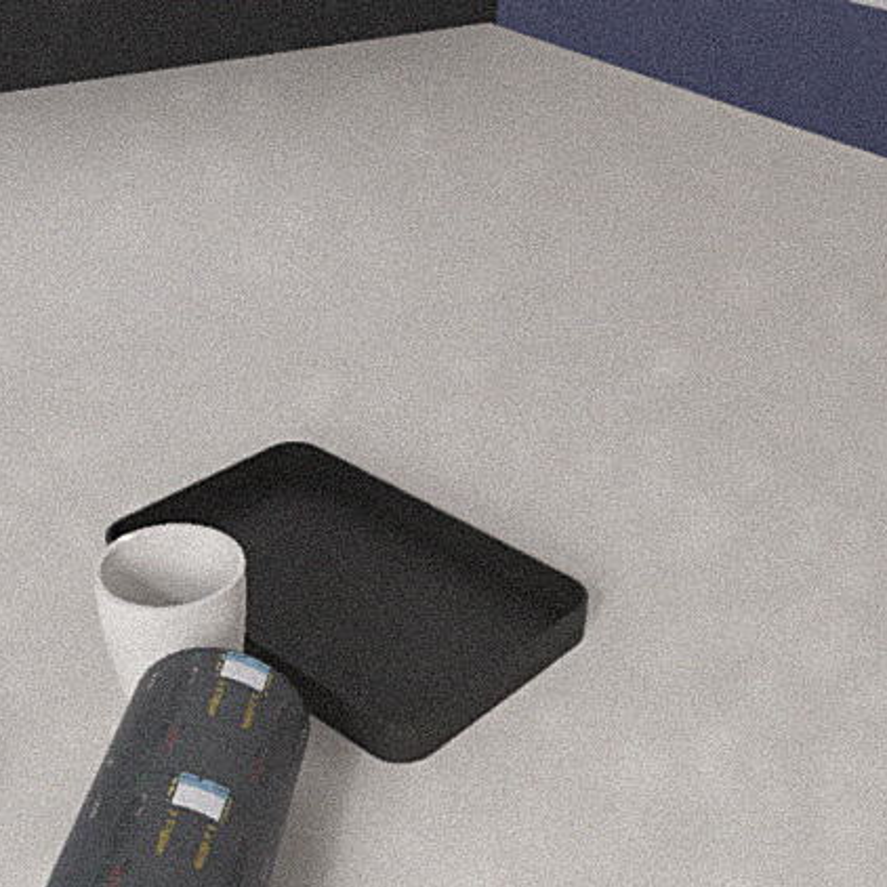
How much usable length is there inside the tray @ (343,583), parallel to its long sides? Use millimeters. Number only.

195

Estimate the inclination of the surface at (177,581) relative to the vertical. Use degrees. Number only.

5

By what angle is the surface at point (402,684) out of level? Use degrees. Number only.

0

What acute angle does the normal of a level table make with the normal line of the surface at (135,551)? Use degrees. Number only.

88

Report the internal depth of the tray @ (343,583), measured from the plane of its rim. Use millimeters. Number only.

18

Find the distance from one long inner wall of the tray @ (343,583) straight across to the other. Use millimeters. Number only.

124

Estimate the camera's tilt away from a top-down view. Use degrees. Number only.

60

